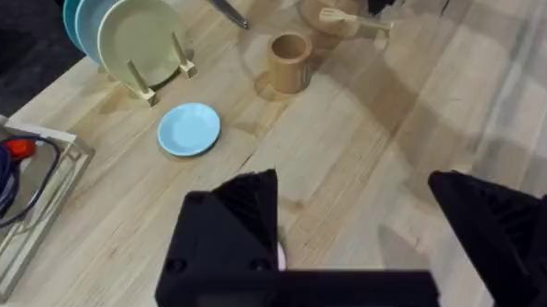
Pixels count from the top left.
The distance between the lens and the cup at pixel <288, 60> is 0.41 meters.
Of the point at <386, 266> and the point at <171, 93>, the more distant from the viewpoint is the point at <171, 93>.
In this image, the depth of the point at <18, 3> is roughly 2.01 meters.
The 3D distance between the point at <74, 209> and the cup at pixel <288, 60> comes to 0.31 meters.
The range from the camera to the point at <72, 268> is 0.36 meters.
Measured from the camera, the point at <79, 104> sits behind the point at <74, 209> by 0.08 meters.
The point at <452, 7> is at a depth of 0.52 meters.
The point at <79, 104> and the point at <18, 3> sit about 2.14 meters from each other.
